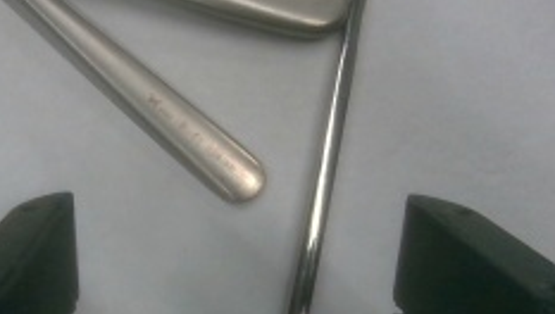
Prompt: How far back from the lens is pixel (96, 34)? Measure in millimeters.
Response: 140 mm

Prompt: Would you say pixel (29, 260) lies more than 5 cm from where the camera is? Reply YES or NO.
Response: YES

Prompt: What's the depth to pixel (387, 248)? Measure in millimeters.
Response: 143 mm

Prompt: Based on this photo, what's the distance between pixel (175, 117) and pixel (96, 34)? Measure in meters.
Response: 0.033 m

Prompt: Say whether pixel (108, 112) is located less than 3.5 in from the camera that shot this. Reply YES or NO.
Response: NO

